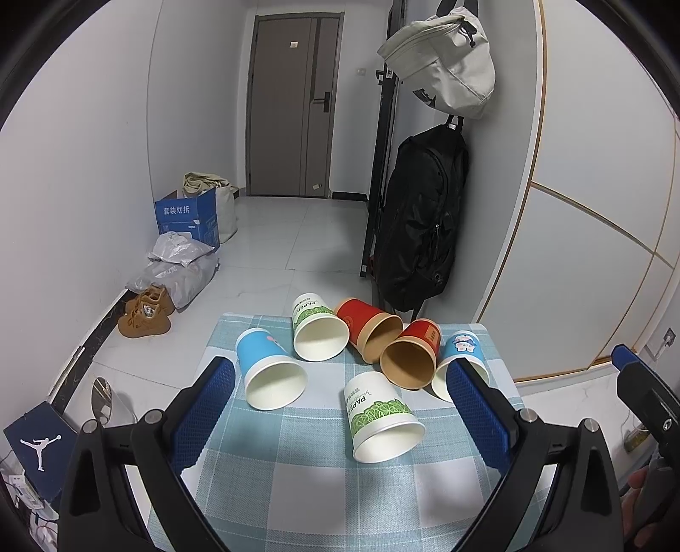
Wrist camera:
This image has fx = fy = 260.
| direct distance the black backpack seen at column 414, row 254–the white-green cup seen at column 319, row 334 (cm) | 34 |
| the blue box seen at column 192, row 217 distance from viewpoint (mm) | 1180 |
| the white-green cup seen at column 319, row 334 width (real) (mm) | 88 |
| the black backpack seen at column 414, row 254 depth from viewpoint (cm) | 58 |
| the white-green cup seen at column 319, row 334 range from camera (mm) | 344 |
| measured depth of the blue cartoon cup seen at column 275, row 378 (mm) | 306 |
